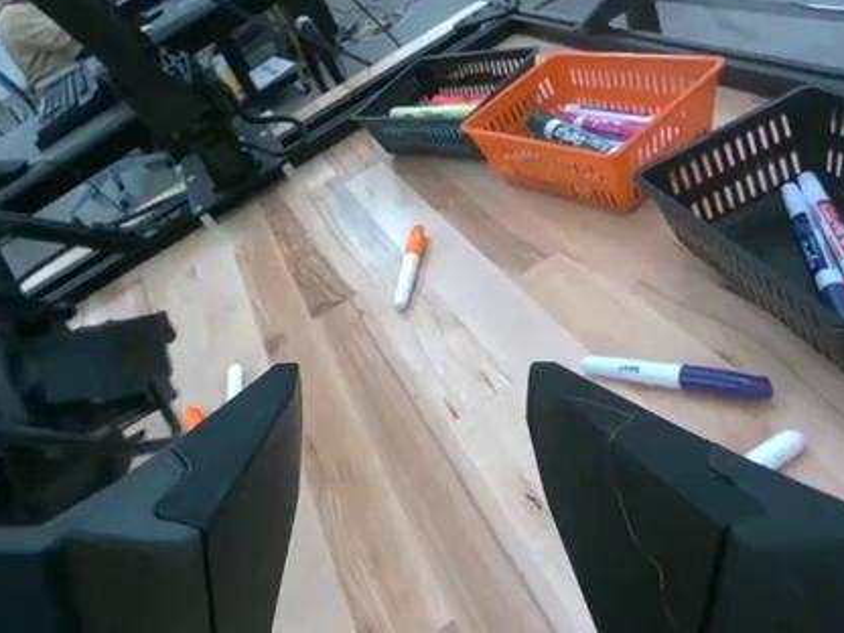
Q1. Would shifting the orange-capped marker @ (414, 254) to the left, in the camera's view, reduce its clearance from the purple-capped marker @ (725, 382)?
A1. no

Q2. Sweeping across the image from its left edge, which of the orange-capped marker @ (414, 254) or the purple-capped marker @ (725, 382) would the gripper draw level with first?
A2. the orange-capped marker

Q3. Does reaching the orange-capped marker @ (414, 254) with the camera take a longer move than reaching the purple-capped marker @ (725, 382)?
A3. yes

